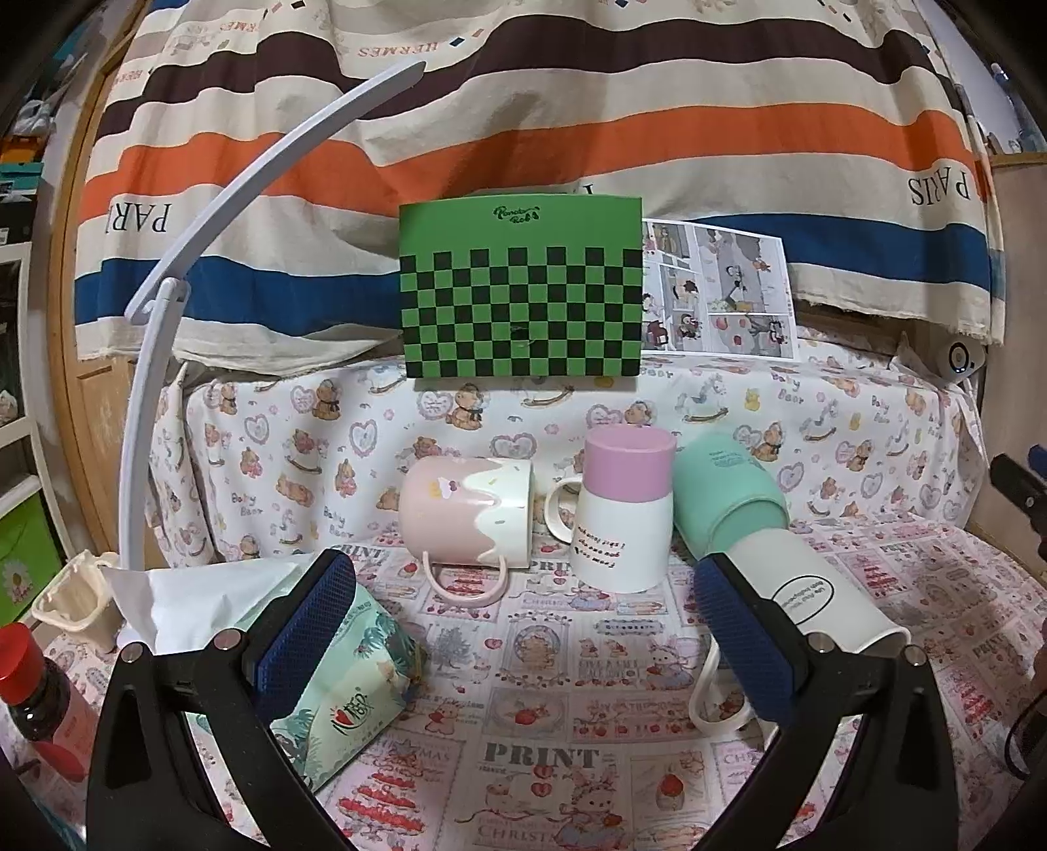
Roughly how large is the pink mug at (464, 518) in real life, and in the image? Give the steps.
True size: about 10.4 cm
Opposite edges: (464, 607), (465, 458)
Size in the image = sqrt((465 - 464)^2 + (607 - 458)^2) = 149 px
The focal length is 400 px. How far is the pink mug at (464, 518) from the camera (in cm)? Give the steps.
Distance from the camera = focal length * true size / size in the image = 400 * 10.4 / 149 = 27.9 cm
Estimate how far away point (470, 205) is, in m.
0.24
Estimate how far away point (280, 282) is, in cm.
30.7
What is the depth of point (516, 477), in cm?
27.5
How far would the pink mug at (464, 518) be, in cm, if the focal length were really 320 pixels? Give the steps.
Distance from the camera = focal length * true size / size in the image = 320 * 10.4 / 149 = 22.3 cm
